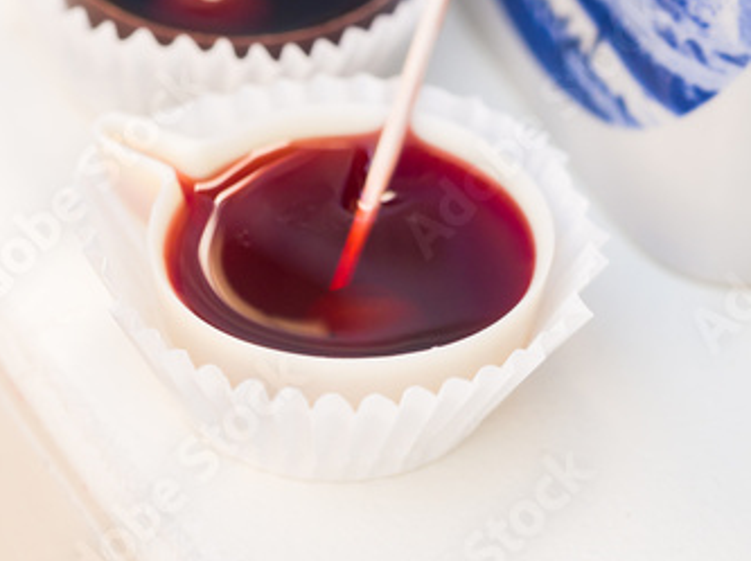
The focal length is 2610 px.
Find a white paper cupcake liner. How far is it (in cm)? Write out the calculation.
Pixel: (278, 402)
Opposite edges: (116, 316), (603, 266)
Size in pixels = √((603 − 116)² + (316 − 266)²) = 490 px
Real size ≈ 5.0 cm
Depth = focal length × real size / size in pixels = 2610 × 5.0 / 490 = 26.6 cm
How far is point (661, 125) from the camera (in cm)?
28.3
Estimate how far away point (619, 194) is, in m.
0.295
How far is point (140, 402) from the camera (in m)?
0.275
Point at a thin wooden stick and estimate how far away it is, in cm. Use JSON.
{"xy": [404, 100], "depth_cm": 28.2}
